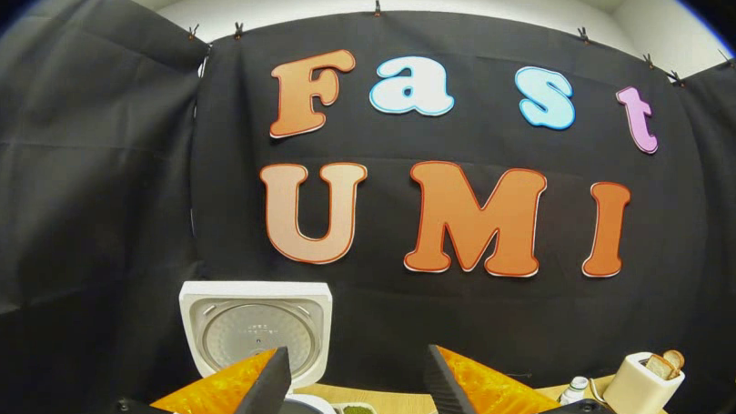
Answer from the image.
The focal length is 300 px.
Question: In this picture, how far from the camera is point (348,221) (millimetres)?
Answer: about 757 millimetres

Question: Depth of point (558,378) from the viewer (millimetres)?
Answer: about 577 millimetres

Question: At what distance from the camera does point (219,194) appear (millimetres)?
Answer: about 882 millimetres

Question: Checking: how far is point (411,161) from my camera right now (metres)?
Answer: about 0.722 metres

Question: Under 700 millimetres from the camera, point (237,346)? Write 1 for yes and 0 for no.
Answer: 1

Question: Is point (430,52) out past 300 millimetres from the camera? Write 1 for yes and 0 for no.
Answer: 1

